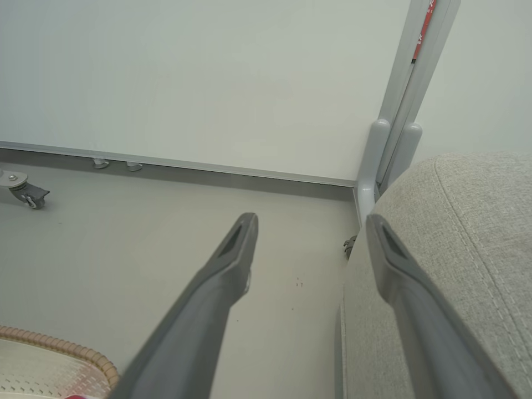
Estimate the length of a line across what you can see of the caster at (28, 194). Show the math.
Physical size ≈ 7.1 cm
Endpoints: (10, 187), (44, 201)
Apparent size = √((44 - 10)² + (201 - 187)²) = 37 px
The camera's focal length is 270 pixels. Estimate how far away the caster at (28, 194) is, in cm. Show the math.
Depth = focal length × physical size / apparent size = 270 × 7.1 / 37 = 51.8 cm
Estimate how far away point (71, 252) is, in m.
0.501
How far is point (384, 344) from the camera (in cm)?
19.7
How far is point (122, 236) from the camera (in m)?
0.541
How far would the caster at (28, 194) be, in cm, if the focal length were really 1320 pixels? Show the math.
Depth = focal length × physical size / apparent size = 1320 × 7.1 / 37 = 253.3 cm
